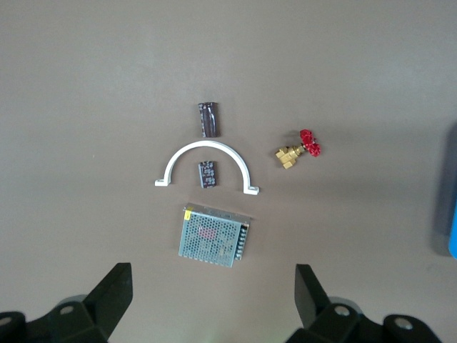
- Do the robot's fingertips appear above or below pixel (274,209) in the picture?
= below
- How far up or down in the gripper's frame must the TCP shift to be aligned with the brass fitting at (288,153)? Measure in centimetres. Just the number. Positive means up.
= 7.0
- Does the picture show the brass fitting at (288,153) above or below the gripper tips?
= above
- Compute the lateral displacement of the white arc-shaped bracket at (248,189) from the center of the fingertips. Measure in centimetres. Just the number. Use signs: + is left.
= -4.2
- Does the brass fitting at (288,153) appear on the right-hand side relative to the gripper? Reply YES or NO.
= YES
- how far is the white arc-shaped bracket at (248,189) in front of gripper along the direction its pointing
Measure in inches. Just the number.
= 13.9
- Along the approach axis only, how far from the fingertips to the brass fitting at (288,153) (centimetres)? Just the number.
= 33.7
